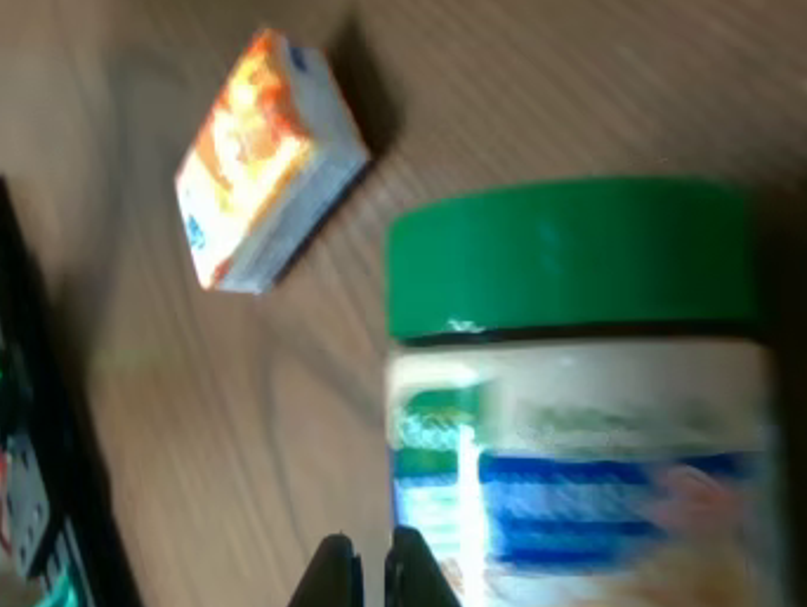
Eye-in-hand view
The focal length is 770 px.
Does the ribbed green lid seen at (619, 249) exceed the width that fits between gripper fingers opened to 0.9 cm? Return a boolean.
True
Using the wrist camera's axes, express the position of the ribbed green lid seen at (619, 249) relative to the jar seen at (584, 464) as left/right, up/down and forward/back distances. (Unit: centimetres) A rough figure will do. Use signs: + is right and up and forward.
(1, 3, 0)
